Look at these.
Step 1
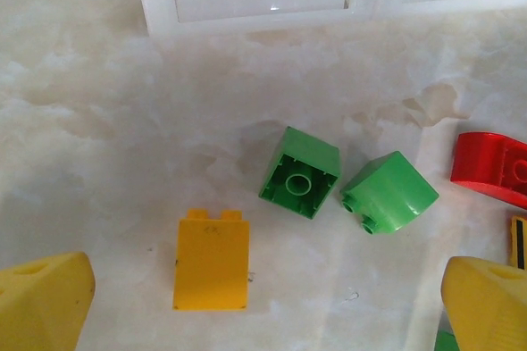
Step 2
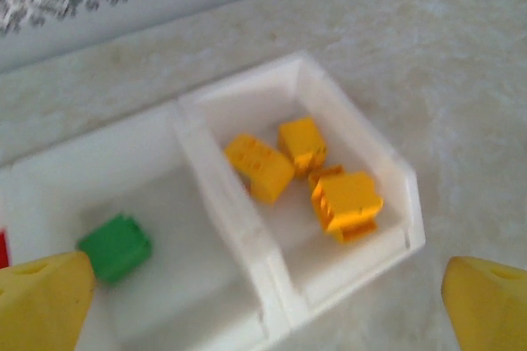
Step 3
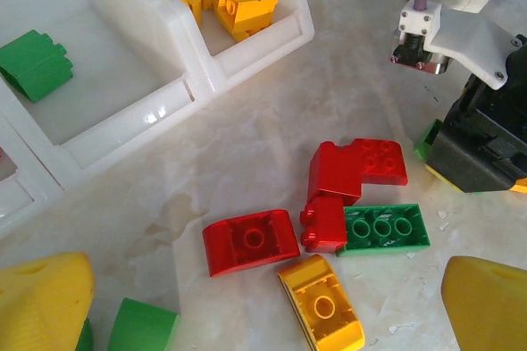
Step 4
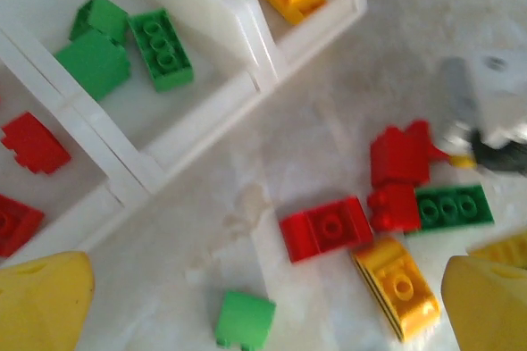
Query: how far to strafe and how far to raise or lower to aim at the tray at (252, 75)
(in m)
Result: left: 0.011 m / up: 0.006 m
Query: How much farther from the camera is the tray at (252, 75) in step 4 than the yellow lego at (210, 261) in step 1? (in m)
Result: 0.099 m
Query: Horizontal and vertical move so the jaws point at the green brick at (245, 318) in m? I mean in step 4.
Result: left: 0.013 m / down: 0.111 m
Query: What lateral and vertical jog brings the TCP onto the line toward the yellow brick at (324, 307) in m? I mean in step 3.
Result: right: 0.035 m / down: 0.114 m
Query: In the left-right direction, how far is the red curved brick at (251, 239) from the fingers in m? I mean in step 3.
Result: left: 0.010 m
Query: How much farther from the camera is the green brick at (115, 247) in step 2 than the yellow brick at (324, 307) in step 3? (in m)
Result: 0.037 m
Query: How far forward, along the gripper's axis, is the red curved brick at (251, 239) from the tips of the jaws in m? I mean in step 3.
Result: approx. 0.112 m
